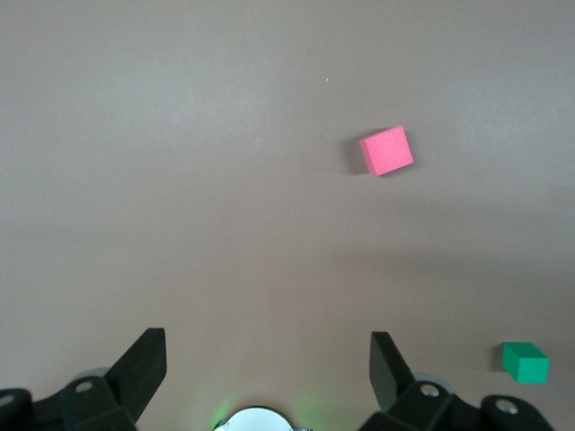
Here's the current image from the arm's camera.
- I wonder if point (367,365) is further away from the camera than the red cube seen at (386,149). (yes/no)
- yes
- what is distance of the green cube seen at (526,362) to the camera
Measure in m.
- ~0.599 meters
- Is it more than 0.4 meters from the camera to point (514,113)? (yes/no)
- yes
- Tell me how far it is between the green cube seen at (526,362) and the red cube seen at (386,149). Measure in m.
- ~0.446 meters
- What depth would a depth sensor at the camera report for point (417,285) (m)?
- ~0.629 meters
